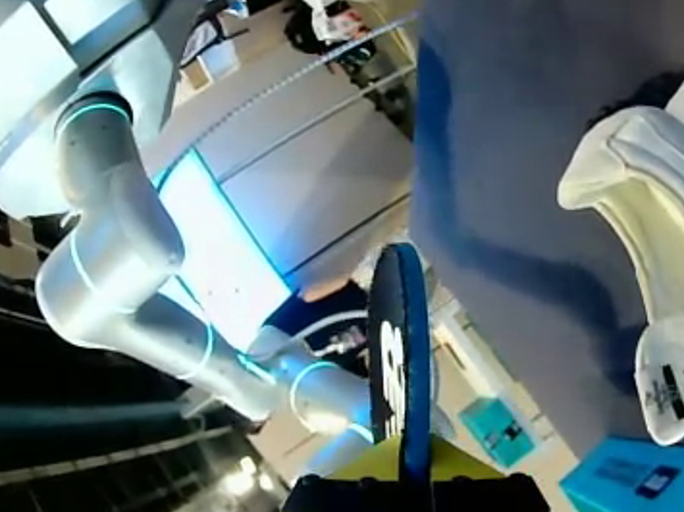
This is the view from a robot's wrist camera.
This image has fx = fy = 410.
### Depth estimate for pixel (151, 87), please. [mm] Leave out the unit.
530

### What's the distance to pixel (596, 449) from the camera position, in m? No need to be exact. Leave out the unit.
0.58

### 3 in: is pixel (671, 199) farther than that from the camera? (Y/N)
Y

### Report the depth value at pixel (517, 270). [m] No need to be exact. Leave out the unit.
0.60

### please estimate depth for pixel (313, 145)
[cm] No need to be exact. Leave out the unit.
249

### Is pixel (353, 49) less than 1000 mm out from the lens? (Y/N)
N

